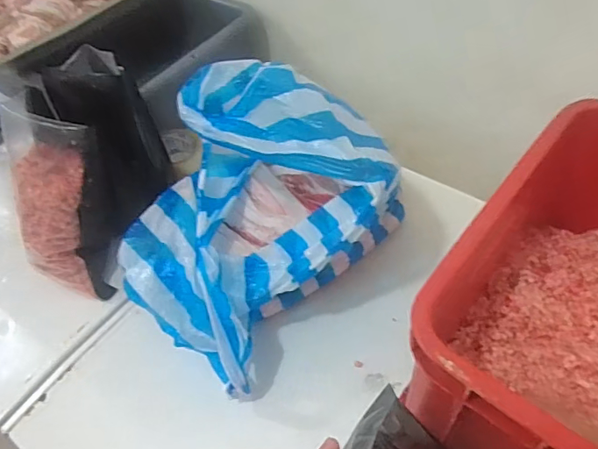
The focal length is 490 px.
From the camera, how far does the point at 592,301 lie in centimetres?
52.8

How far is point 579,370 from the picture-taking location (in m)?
0.512

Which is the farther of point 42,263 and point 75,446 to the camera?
point 42,263

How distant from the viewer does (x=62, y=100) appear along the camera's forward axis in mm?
643

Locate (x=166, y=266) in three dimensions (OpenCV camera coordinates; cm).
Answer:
(-15.3, 4.8, 57.1)

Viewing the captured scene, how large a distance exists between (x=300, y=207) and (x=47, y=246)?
1.098 feet

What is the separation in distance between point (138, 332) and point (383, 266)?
1.116 feet

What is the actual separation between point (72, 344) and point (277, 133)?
0.406m

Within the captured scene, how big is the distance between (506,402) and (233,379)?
12.04 inches

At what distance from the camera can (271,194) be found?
64.5 cm

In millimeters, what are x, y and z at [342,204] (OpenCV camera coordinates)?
(46, -21, 526)

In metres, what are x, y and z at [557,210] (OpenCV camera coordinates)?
(0.307, -0.017, 0.587)

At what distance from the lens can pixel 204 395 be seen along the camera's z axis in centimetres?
59.4

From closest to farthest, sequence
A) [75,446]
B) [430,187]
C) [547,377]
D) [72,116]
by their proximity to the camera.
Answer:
1. [547,377]
2. [75,446]
3. [72,116]
4. [430,187]

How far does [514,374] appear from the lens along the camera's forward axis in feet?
1.716

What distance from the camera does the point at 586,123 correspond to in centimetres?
51.2

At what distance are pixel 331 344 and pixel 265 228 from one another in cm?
16.9

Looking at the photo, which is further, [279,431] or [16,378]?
[16,378]

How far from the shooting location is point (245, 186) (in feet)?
2.105

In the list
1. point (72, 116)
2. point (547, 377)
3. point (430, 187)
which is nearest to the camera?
point (547, 377)

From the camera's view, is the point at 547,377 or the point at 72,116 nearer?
the point at 547,377

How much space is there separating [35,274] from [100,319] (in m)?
0.132

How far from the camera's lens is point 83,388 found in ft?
2.044
